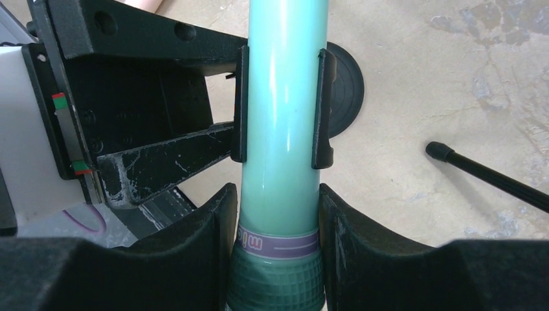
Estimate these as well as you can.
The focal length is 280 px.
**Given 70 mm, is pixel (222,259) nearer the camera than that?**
no

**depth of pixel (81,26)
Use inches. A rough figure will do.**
About 4 in from the camera.

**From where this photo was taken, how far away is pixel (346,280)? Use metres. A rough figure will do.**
I'd estimate 0.08 m.

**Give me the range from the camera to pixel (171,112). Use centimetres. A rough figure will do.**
About 14 cm from the camera.

